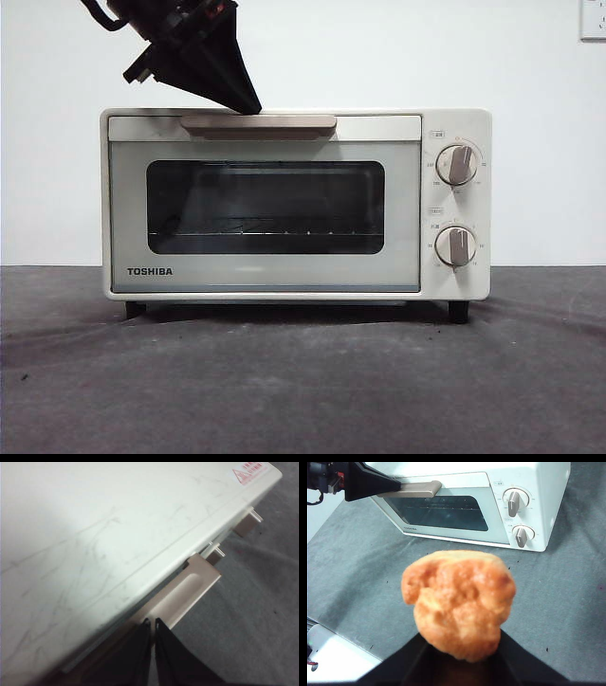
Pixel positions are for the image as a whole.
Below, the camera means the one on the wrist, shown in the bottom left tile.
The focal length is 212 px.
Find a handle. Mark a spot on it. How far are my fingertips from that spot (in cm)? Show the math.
Where the fingertips would meet: pixel (154, 625), depth ≈ 12.3 cm
Handle: pixel (186, 597), depth ≈ 14.4 cm
Ahead = object depth - fingertip depth = 14.4 - 12.3 = 2.1 cm
Right of the fingertips ≈ 2.2 cm
Down from the fingertips ≈ -1.4 cm
Total distance = √(ahead² + right² + down²) = √(2.1² + 2.2² + (-1.4)²) = 3.3 cm
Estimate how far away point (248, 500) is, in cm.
18.6
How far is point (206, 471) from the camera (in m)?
0.188
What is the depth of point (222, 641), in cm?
34.5
